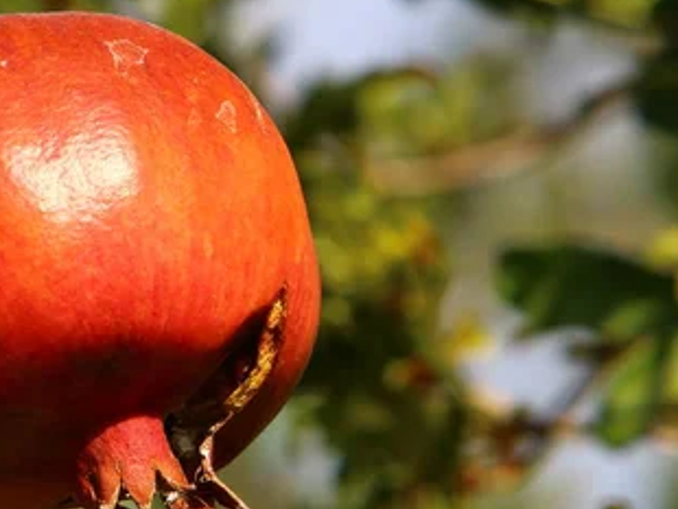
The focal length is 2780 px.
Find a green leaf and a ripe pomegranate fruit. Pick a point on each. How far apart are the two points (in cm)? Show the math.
Green leaf: at (587, 291), depth ≈ 73.0 cm
Ripe pomegranate fruit: at (51, 267), depth ≈ 43.3 cm
Offset across the image ≈ 13.0 cm
Depth offset = 73.0 - 43.3 = 29.7 cm
Straight-line distance = sqrt(offset across the image^2 + depth offset^2) = sqrt(13.0^2 + 29.7^2) = 32.4 cm
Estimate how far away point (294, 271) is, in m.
0.456
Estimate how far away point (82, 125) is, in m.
0.439
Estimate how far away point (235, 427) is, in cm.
47.0
